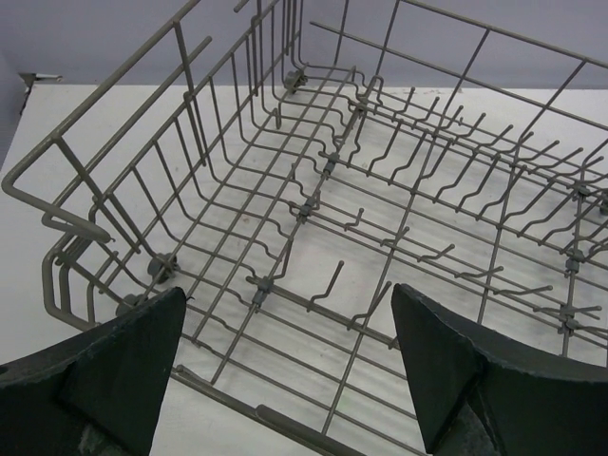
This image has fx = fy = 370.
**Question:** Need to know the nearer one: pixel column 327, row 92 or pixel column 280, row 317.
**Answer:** For pixel column 327, row 92 versus pixel column 280, row 317, closer to the camera is pixel column 280, row 317.

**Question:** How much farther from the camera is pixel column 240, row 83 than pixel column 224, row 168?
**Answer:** Seen from the camera, pixel column 240, row 83 lies further off than pixel column 224, row 168 by about 9.3 cm.

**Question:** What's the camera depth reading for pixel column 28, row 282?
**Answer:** The camera sees pixel column 28, row 282 at a depth of 39.6 cm.

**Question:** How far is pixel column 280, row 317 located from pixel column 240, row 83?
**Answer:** distance from pixel column 280, row 317 to pixel column 240, row 83 is roughly 37.1 cm

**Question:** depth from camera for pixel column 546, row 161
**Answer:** The depth of pixel column 546, row 161 is 51.6 cm.

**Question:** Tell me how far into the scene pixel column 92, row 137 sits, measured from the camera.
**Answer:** From where the picture was taken, pixel column 92, row 137 is about 49.6 cm away.

